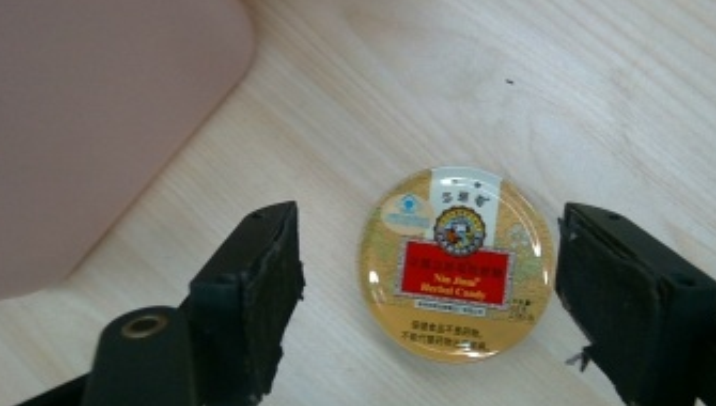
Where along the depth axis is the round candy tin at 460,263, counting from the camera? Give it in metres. 0.162
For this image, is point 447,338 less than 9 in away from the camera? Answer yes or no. Yes
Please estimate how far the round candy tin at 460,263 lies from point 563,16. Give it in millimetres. 112
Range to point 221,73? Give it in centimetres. 18.0
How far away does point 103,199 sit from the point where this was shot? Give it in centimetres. 17.7
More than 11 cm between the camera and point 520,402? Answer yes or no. Yes
